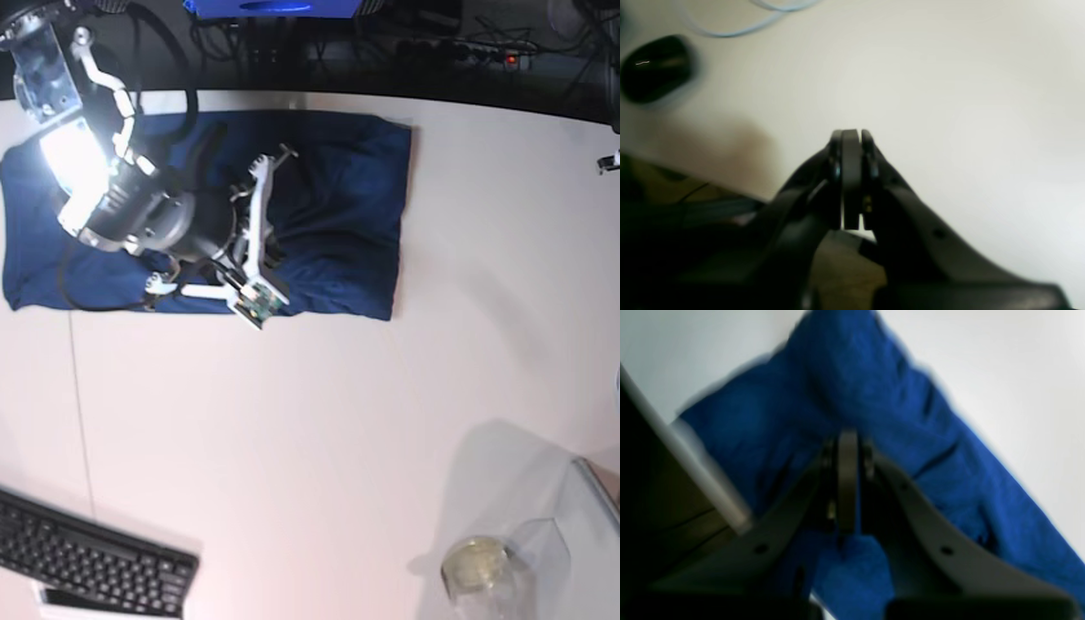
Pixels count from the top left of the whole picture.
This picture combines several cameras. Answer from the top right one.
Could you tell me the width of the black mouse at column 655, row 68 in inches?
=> 2.6 in
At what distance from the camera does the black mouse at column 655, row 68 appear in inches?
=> 11.2 in
